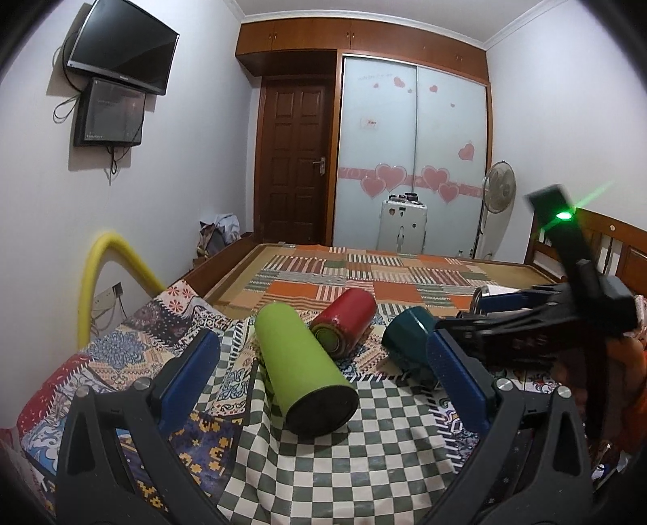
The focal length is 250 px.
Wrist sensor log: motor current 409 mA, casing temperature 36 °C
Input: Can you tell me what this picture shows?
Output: A gripper's view of a bedroom, with green, red and dark teal cups lying on a patchwork-patterned cloth, a wardrobe with heart designs behind, and a screen on the left wall.
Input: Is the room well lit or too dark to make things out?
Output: The room is well lit, and things are easy to make out.
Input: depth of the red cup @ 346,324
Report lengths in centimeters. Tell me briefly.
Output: The red cup @ 346,324 is at a depth of 27.7 cm.
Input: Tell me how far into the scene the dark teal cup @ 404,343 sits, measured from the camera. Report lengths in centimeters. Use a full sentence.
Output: The estimated depth of the dark teal cup @ 404,343 from the camera is 24.8 cm.
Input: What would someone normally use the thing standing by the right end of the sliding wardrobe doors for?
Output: Blowing air to cool people
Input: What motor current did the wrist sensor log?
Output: The motor current was 409 mA.
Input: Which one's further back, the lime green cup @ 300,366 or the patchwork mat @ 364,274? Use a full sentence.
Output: Of the pair the lime green cup @ 300,366 and the patchwork mat @ 364,274, the one farther out is the patchwork mat.
